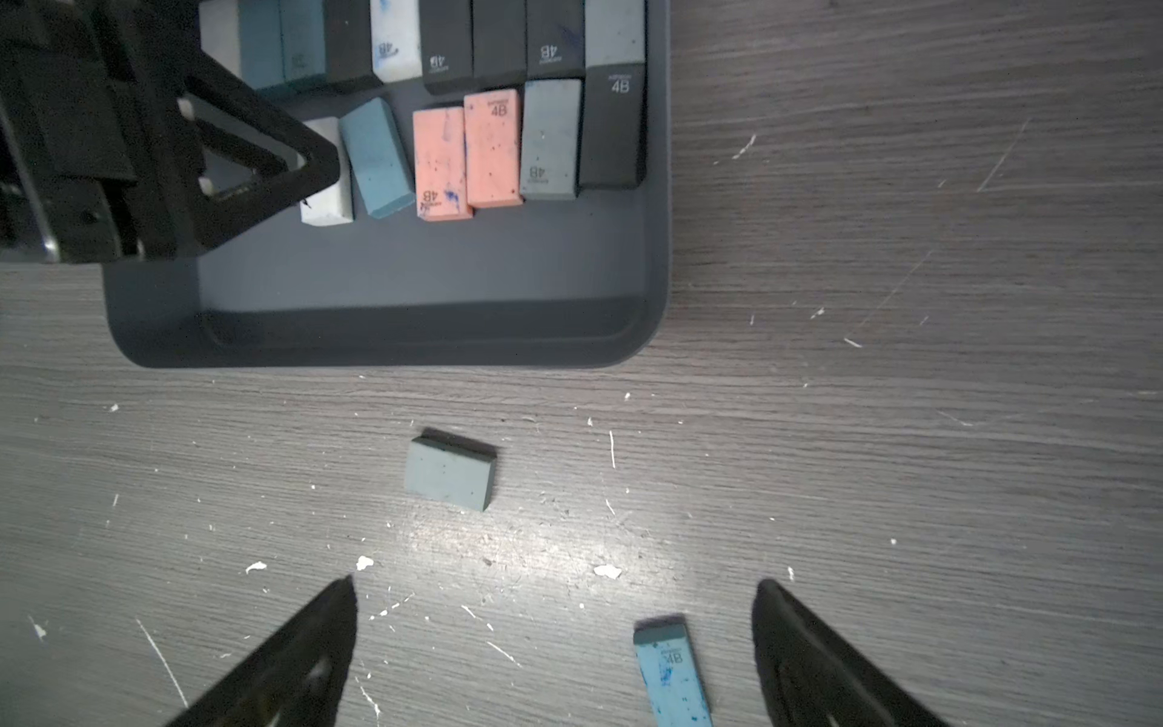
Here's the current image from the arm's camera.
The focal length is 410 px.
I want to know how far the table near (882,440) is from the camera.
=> approx. 16.9 centimeters
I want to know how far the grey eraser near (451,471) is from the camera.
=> approx. 20.6 centimeters
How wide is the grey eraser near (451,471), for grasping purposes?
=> approx. 2.8 centimeters
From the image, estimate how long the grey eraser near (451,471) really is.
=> approx. 4.6 centimeters
